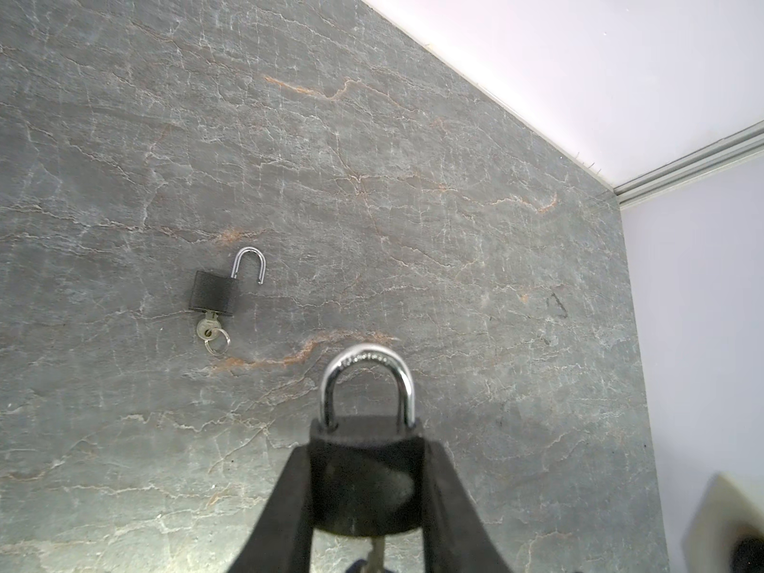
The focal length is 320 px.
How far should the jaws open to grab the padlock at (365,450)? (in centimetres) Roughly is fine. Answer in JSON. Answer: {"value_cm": 3}
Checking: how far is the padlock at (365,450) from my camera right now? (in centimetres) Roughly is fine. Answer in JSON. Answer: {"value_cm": 8}
